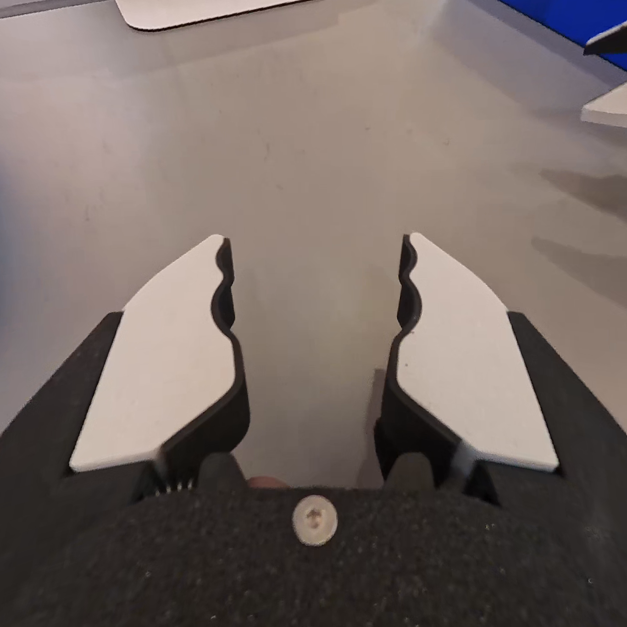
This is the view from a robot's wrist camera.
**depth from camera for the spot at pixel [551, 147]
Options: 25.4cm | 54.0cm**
25.4cm

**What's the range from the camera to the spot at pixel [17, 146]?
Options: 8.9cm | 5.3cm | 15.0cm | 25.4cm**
25.4cm

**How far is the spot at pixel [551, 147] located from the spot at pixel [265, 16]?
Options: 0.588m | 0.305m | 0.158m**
0.305m

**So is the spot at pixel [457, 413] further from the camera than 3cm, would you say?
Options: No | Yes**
Yes

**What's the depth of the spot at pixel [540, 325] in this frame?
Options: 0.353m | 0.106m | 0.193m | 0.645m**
0.193m

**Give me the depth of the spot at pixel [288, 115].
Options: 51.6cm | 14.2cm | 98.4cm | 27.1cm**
27.1cm

